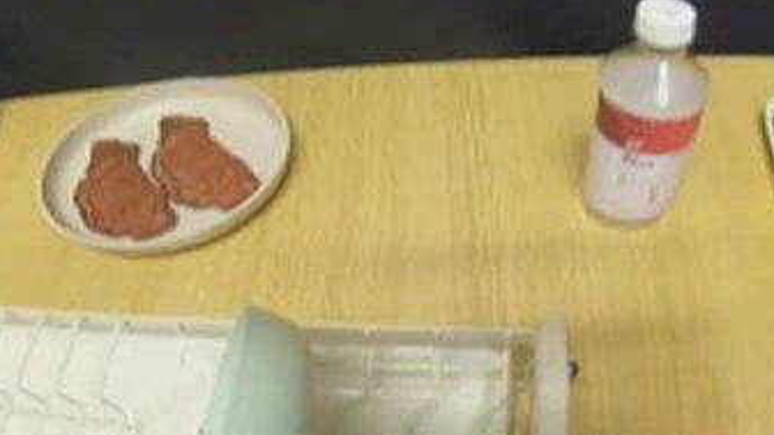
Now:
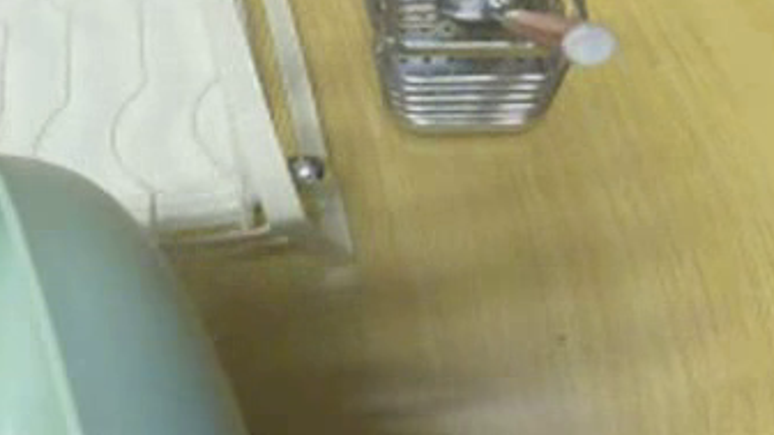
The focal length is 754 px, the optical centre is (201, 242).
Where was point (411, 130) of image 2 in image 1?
out of view
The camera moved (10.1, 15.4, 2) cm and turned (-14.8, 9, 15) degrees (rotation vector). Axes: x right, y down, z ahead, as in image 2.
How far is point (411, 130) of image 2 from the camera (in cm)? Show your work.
Same point in image 1: out of view, so can't triangulate
Depth ≈ 31.8 cm
